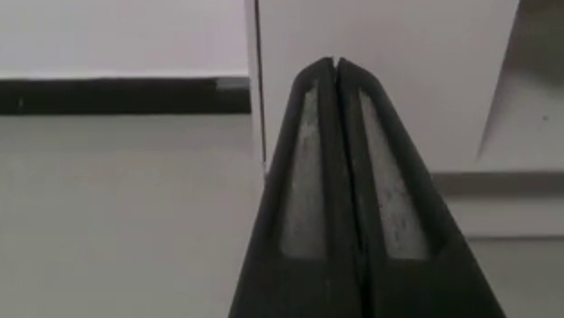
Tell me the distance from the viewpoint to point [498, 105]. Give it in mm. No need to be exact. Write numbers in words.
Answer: Eight hundred forty-seven millimetres
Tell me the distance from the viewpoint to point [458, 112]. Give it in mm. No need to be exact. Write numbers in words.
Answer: Seven hundred one millimetres
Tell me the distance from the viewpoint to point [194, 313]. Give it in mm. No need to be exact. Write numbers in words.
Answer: Eight hundred nineteen millimetres
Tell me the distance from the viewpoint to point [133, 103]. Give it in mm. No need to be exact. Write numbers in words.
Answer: One thousand fifty-three millimetres
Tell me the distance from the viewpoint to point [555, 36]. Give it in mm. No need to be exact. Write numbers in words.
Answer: Nine hundred forty-nine millimetres
